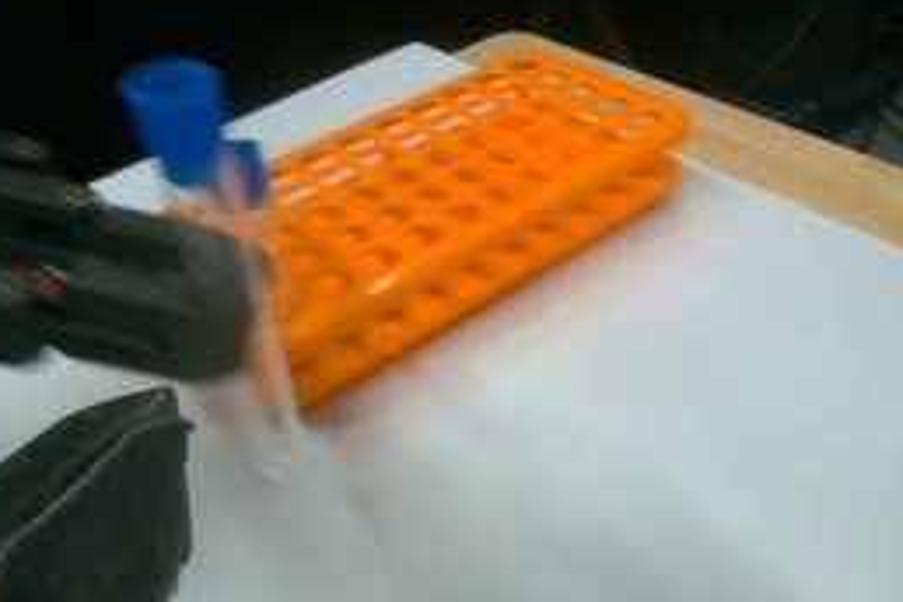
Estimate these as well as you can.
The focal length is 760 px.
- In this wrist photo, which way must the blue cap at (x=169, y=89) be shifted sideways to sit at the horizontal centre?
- Right
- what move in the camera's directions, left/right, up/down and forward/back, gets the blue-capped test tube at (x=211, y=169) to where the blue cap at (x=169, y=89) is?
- 5 mm to the left, then 13 mm up, then 7 mm back
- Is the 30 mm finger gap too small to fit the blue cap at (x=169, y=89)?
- No
